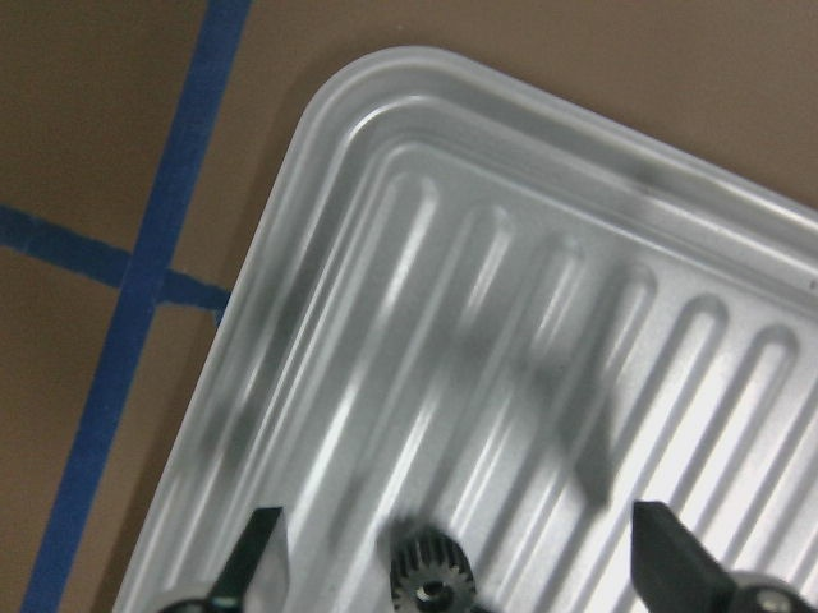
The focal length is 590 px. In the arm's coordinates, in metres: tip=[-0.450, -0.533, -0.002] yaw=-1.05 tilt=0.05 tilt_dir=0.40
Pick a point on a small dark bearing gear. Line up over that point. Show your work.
Small dark bearing gear: at (427, 582)
Spot straight below the gripper: (455, 520)
Error right in the picture: about -0.008 m
Error up in the picture: about -0.012 m
Picture right, in the arm's axes = (cos(yaw), sin(yaw)) = (cos(-1.05), sin(-1.05)) = (0.498, -0.867)
Picture up, in the arm's axes = (-sin(yaw), cos(yaw)) = (0.867, 0.498)
Move = error right * picture right + error up * picture up = -0.008 * (0.498, -0.867) + (-0.012) * (0.867, 0.498) = (-0.014, 0.001) m
Target = tip + move = (-0.450, -0.533) + (-0.014, 0.001) = (-0.464, -0.532) m
Length of the move = sqrt((-0.014)^2 + 0.001^2) = 0.014 m
Lined up before the move (within 0.02 m)? 0.014 < 0.02, so yes
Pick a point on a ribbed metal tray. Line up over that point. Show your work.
Ribbed metal tray: at (511, 294)
Spot straight below the gripper: (455, 520)
Error right in the picture: about 0.015 m
Error up in the picture: about 0.061 m
Picture right, in the arm's axes = (cos(yaw), sin(yaw)) = (cos(-1.05), sin(-1.05)) = (0.498, -0.867)
Picture up, in the arm's axes = (-sin(yaw), cos(yaw)) = (0.867, 0.498)
Move = error right * picture right + error up * picture up = 0.015 * (0.498, -0.867) + 0.061 * (0.867, 0.498) = (0.060, 0.017) m
Target = tip + move = (-0.450, -0.533) + (0.060, 0.017) = (-0.390, -0.516) m
Length of the move = sqrt(0.060^2 + 0.017^2) = 0.062 m
Lined up before the move (within 0.02 m)? 0.062 >= 0.02, so no
